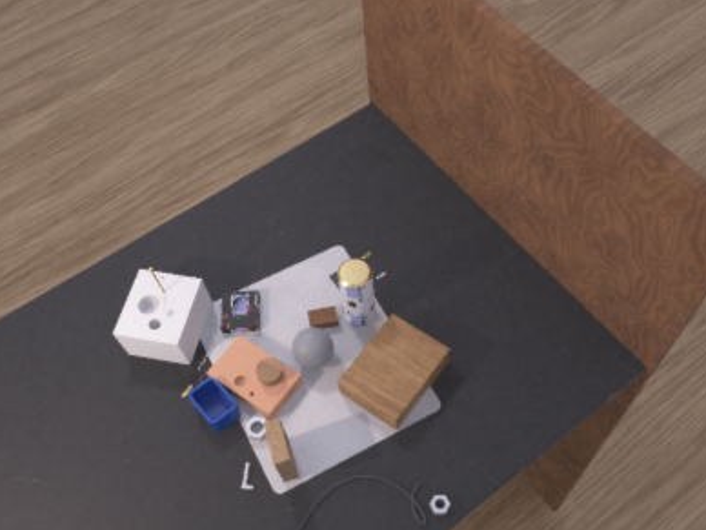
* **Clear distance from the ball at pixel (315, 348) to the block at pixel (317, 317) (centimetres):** 1.8 centimeters
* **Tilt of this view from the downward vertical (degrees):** 33°
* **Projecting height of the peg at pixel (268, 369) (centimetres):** 2.1 centimeters
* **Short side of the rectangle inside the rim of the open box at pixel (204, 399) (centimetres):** 4.1 centimeters
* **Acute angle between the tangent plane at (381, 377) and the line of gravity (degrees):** 90°
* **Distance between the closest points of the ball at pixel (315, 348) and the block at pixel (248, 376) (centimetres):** 1.3 centimeters
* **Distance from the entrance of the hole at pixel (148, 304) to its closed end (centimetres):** 2.0 centimeters
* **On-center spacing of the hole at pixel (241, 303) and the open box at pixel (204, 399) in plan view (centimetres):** 18.6 centimeters
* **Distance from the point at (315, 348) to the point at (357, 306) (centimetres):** 9.4 centimeters
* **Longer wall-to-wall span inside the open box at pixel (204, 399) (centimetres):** 6.1 centimeters
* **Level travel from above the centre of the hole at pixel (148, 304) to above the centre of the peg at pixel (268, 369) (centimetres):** 22.1 centimeters
